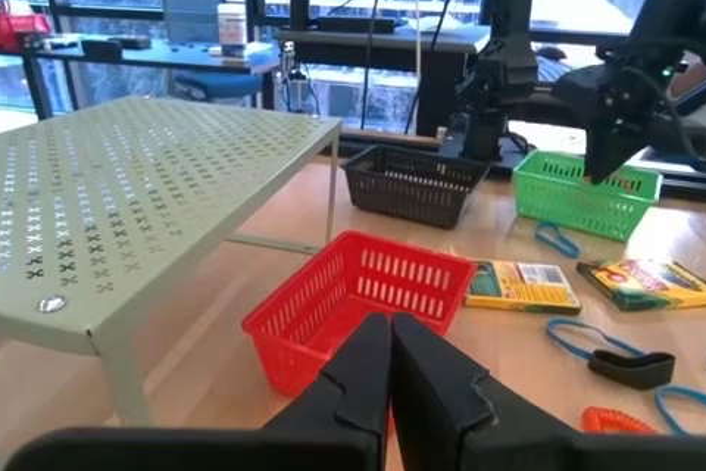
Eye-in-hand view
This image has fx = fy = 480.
**The red basket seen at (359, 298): how far in front of the fingers, along the direction the hand points in cm? Answer in JSON.**
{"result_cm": 27.7}

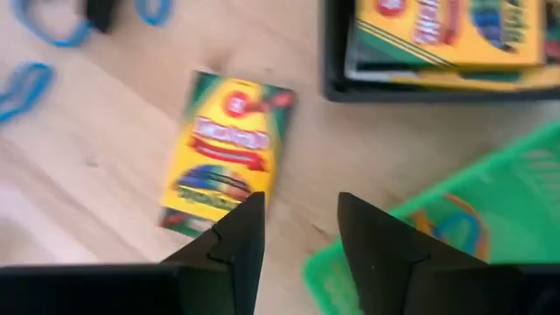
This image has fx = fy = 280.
**The yellow-and-green crayon box seen at (226, 155): how far in front of the fingers, along the direction the hand points in cm? Answer in JSON.**
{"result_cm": 8.0}

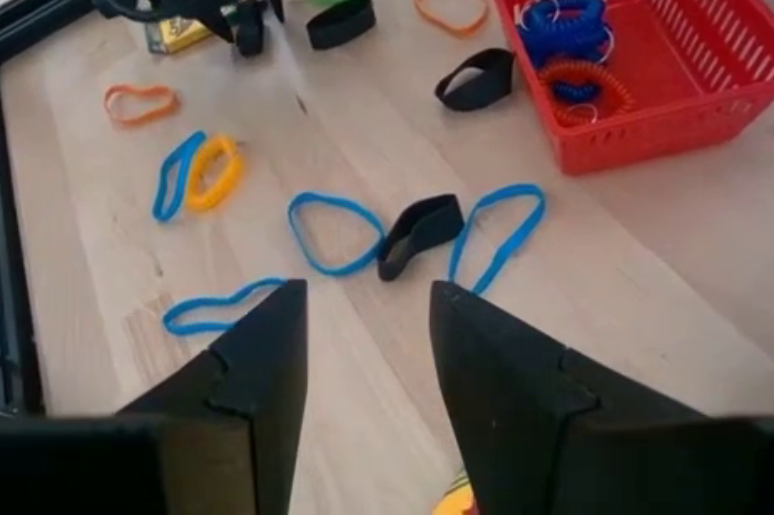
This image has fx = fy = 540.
**The yellow coil: how far in front of the fingers, along the direction the hand points in cm? Answer in JSON.**
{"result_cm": 27.1}

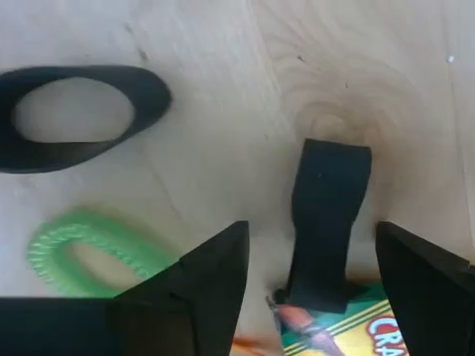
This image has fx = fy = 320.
**The green coil seen at (88, 254): how far in front of the fingers, along the direction the hand points in cm? Answer in JSON.**
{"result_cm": 0.6}

